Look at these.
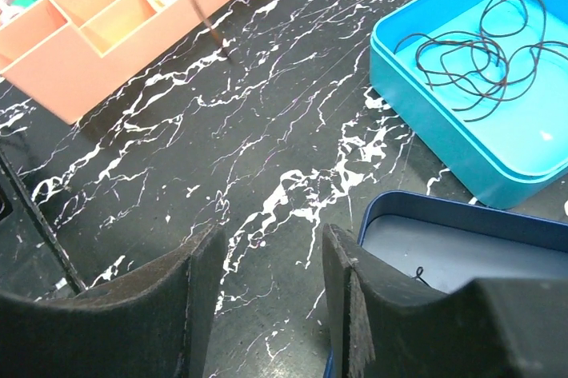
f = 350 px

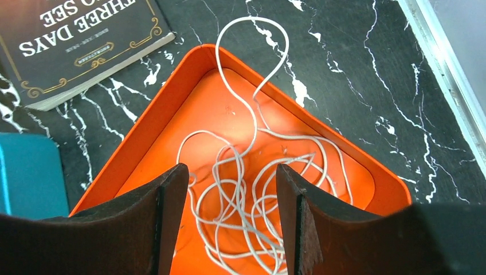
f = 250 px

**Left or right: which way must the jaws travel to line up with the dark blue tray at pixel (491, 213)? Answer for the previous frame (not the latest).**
right

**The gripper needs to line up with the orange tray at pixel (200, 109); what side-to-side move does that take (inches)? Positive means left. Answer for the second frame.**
1.2

